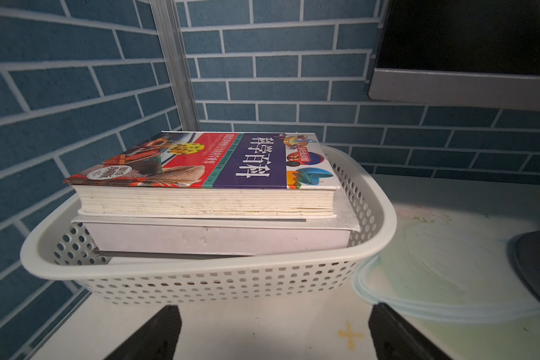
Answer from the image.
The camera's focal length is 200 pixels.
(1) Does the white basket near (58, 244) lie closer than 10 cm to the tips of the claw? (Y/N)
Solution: N
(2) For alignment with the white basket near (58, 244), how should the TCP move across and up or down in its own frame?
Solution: left: 21.3 cm; down: 4.3 cm
